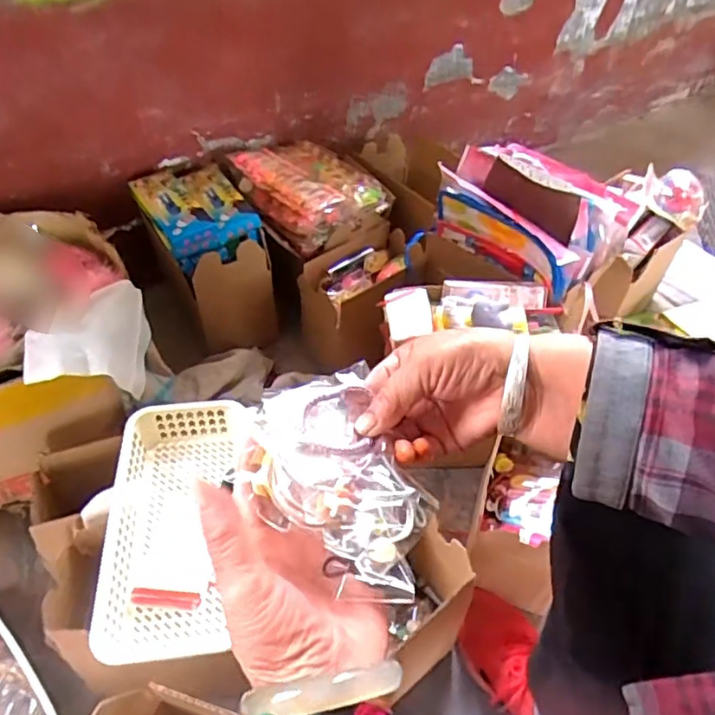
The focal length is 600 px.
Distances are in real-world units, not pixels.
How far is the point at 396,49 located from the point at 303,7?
0.903ft

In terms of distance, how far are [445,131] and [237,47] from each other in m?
0.593

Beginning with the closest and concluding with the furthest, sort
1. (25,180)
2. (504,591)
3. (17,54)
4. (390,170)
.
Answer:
(504,591) < (17,54) < (25,180) < (390,170)

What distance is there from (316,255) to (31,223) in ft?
1.344

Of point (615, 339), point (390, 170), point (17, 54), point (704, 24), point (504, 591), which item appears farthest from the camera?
point (704, 24)

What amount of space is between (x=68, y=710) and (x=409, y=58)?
128.7cm

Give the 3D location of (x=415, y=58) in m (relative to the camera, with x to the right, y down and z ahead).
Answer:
(0.125, -0.648, 1.290)

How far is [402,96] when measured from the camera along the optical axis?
129.3 centimetres

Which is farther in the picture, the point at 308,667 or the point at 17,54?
the point at 17,54

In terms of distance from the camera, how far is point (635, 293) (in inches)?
39.71

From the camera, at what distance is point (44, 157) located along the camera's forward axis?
3.041 ft

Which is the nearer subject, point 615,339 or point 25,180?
point 615,339

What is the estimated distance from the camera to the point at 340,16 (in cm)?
114.3

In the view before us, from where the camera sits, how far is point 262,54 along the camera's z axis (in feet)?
3.420

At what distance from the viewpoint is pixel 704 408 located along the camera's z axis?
0.311 meters

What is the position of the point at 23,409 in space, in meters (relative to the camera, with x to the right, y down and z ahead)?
(-0.365, 0.056, 0.652)

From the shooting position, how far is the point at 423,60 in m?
1.294

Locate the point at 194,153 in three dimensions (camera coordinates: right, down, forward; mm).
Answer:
(-287, -358, 1047)

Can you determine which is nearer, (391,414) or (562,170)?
(391,414)

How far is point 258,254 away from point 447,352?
0.650 m

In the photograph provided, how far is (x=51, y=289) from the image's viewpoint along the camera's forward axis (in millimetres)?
774

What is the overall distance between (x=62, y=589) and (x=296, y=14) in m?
0.957

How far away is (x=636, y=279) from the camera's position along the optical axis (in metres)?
0.986
